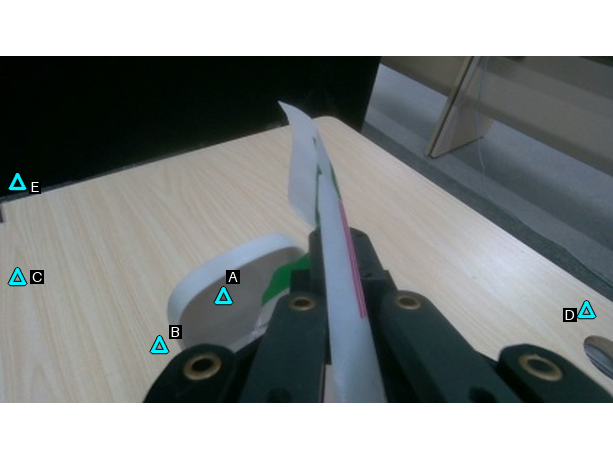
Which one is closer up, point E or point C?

It looks like point C is nearer.

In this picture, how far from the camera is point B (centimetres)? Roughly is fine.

I'd say 29 cm.

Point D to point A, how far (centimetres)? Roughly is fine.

About 43 cm, straight-line.

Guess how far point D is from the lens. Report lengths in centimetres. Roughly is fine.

I'd estimate 36 cm.

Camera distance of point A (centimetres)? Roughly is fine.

That's 14 cm.

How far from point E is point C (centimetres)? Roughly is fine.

Looks like 41 cm.

